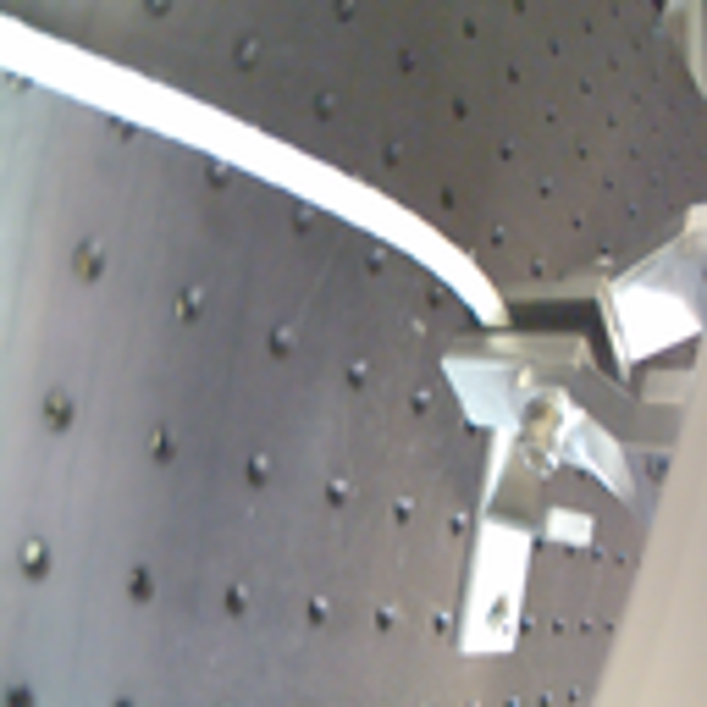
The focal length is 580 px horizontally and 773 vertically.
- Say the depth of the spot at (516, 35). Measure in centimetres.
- 20.2 cm.
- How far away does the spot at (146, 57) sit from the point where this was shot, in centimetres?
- 12.0 cm.
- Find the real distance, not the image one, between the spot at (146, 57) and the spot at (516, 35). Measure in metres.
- 0.142 m.
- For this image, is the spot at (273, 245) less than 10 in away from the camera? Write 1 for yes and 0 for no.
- 1
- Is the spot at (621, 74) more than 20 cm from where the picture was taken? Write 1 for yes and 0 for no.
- 1
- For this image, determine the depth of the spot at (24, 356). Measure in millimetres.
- 105 mm.
